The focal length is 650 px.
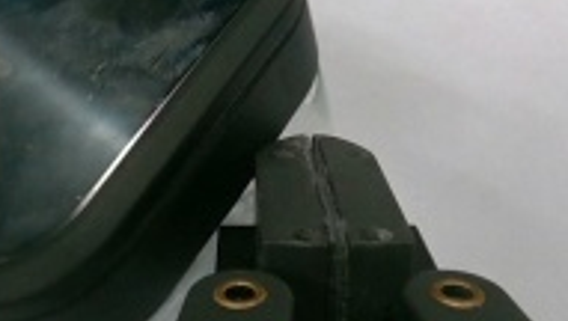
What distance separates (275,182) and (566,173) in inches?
4.15

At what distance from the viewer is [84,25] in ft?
0.356

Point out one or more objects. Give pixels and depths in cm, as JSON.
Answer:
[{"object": "black lid", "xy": [43, 81], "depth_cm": 10.3}]

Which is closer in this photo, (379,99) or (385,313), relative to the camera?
(385,313)

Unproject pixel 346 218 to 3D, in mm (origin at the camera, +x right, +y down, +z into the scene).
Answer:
(8, 7, 81)

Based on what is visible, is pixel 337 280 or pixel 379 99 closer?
pixel 337 280

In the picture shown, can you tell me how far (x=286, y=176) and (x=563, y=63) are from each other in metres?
0.127

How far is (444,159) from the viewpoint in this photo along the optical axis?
17.5cm

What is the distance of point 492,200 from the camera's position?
16.5cm

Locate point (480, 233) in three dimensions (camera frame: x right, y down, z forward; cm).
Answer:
(4.8, 1.8, 16.0)

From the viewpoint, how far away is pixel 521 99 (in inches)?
7.14

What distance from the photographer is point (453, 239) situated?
0.161 m

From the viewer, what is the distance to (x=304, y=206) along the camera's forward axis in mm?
83

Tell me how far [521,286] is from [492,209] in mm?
21

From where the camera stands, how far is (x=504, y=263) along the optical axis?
0.154 meters

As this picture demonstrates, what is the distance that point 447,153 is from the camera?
0.176m

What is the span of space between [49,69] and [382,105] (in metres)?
0.109
